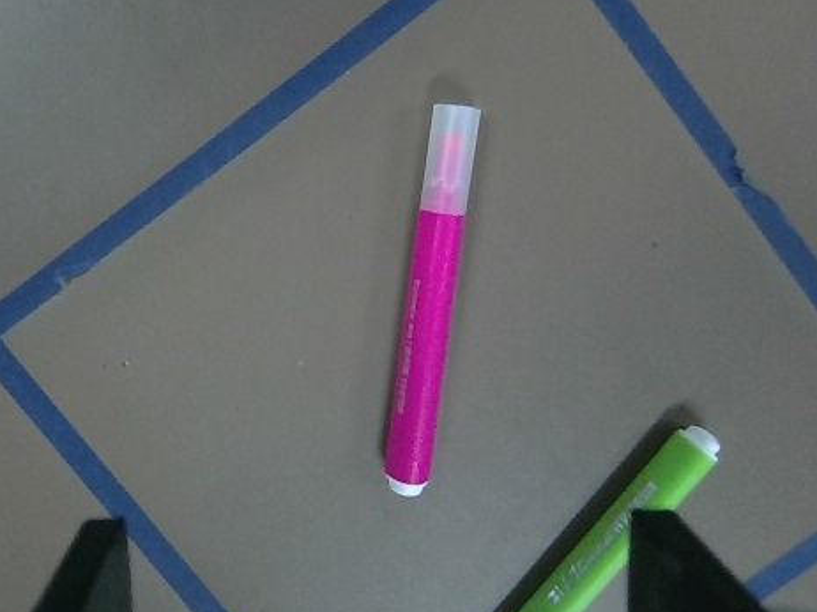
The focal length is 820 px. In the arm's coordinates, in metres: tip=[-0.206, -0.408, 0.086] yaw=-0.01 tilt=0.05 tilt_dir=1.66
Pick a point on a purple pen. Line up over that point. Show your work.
Purple pen: pixel (428, 303)
Where the gripper would land: (352, 394)
Gap right in the picture ≈ 0.024 m
Gap up in the picture ≈ 0.030 m
Picture right, in the arm's axes = (cos(yaw), sin(yaw)) = (cos(-0.01), sin(-0.01)) = (1.000, -0.010)
Picture up, in the arm's axes = (-sin(yaw), cos(yaw)) = (0.010, 1.000)
Move = gap right * picture right + gap up * picture up = 0.024 * (1.000, -0.010) + 0.030 * (0.010, 1.000) = (0.024, 0.030) m
Goal = tip + move = (-0.206, -0.408) + (0.024, 0.030) = (-0.182, -0.378) m
Distance to move = sqrt(0.024^2 + 0.030^2) = 0.038 m
Lined up before the move (within 0.02 m)? 0.038 >= 0.02, so no
